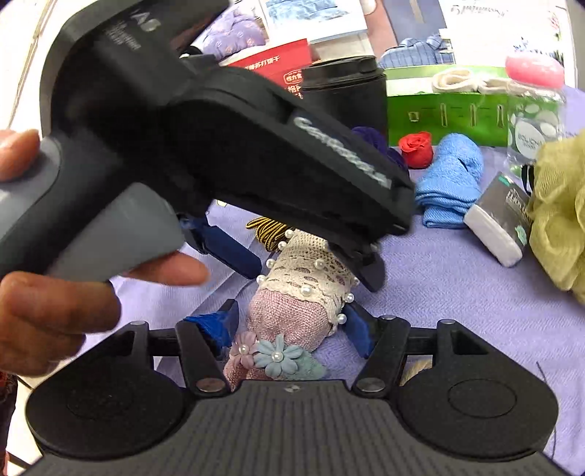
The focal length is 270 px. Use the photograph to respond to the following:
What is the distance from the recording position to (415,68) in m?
0.389

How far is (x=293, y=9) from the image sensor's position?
43.5 centimetres

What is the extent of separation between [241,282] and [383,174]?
0.485 ft

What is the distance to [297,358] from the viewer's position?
104 millimetres

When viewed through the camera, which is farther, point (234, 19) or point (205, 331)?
point (234, 19)

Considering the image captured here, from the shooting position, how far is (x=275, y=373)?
0.325ft

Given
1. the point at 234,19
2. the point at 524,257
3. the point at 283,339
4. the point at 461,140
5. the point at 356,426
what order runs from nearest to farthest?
the point at 356,426
the point at 283,339
the point at 524,257
the point at 461,140
the point at 234,19

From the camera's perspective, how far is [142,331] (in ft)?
0.254

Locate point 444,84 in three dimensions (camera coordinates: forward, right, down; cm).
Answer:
(23.9, 17.1, -17.5)

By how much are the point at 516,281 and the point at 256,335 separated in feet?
0.507

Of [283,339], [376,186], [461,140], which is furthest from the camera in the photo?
[461,140]

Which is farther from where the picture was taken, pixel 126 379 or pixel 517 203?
pixel 517 203

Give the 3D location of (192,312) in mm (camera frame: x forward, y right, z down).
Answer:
(186, -74, 54)

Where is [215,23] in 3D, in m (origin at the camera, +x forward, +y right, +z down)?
(0.500, -0.194, -0.532)

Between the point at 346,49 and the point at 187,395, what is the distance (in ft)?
2.099

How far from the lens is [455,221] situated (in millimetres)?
171

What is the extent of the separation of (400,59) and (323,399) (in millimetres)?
620

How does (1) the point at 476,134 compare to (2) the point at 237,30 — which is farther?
(2) the point at 237,30

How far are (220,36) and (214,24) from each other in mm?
39

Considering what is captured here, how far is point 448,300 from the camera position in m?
0.135

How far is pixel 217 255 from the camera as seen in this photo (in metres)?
0.184

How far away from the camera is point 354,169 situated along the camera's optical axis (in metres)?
0.072

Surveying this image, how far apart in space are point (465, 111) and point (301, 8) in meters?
0.431
